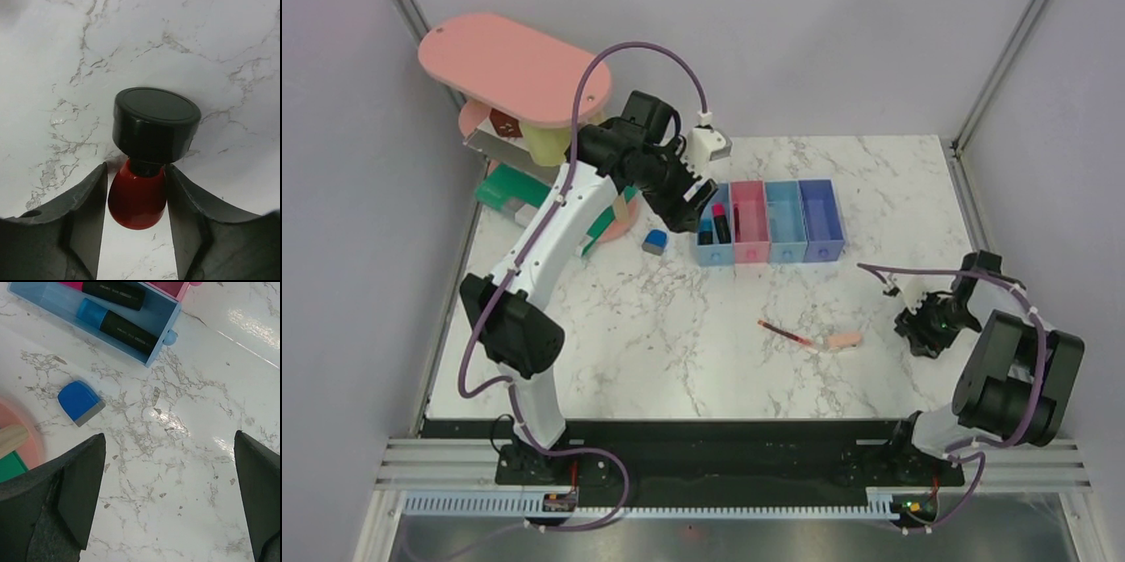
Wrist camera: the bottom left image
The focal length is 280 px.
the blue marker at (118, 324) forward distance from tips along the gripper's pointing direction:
0.21m
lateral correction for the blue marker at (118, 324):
Left
